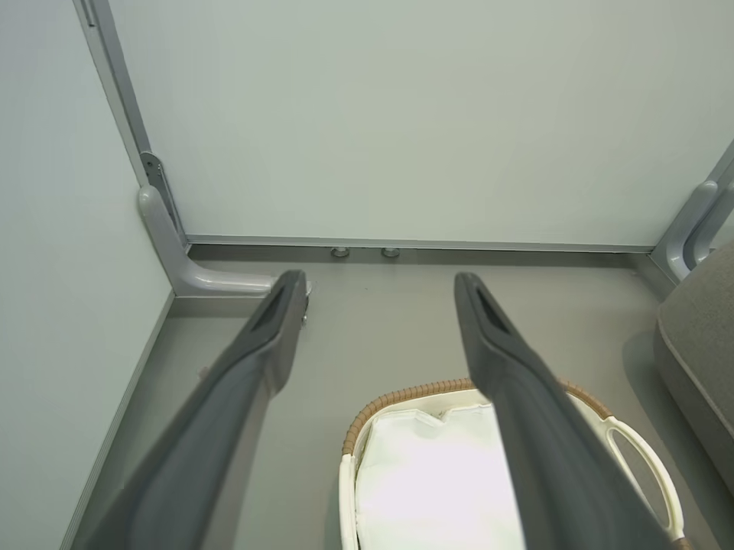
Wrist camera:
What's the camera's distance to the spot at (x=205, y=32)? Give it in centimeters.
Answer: ~44.5 cm
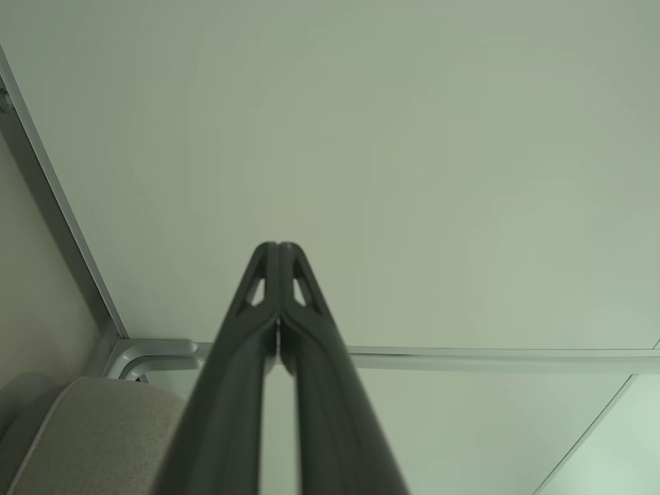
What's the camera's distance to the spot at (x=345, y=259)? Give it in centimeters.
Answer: ~71.7 cm
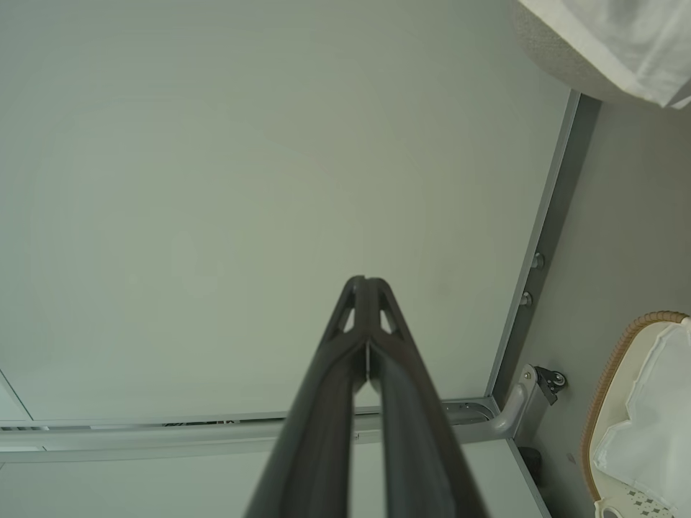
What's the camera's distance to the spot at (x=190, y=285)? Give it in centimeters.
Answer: ~69.9 cm
